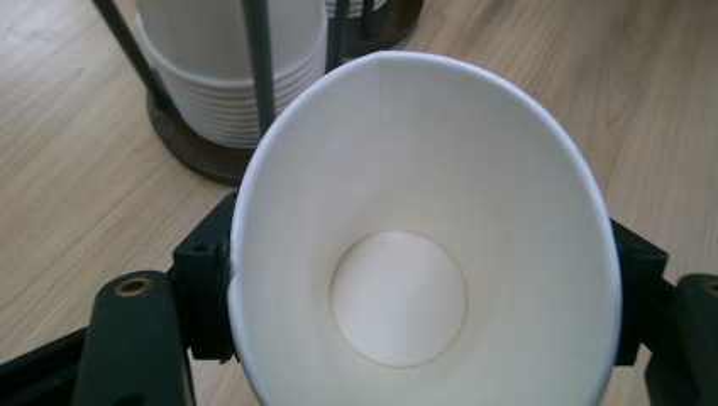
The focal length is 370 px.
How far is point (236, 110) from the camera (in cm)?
15.2
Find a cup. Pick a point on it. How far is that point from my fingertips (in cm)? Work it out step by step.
Where the fingertips would meet: at (391, 209), depth: about 11.2 cm
Cup: at (424, 246), depth: about 13.7 cm
Ahead = object depth - fingertip depth = 13.7 - 11.2 = 2.5 cm
Right of the fingertips: about 1.4 cm
Down from the fingertips: about 1.4 cm
Distance = sqrt(ahead^2 + right^2 + down^2) = sqrt(2.5^2 + 1.4^2 + 1.4^2) = 3.2 cm
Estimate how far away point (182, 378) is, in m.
0.048
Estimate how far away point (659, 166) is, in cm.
22.6
